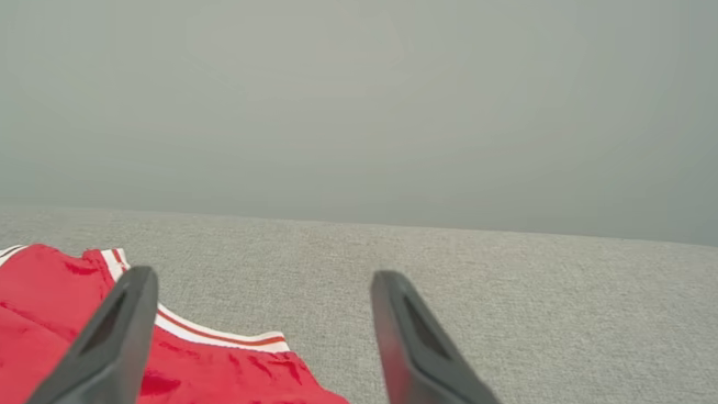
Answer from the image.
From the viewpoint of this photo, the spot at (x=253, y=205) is 0.71 meters away.
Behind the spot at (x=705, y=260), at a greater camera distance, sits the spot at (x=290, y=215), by 0.25 meters.
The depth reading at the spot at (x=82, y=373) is 0.08 meters.
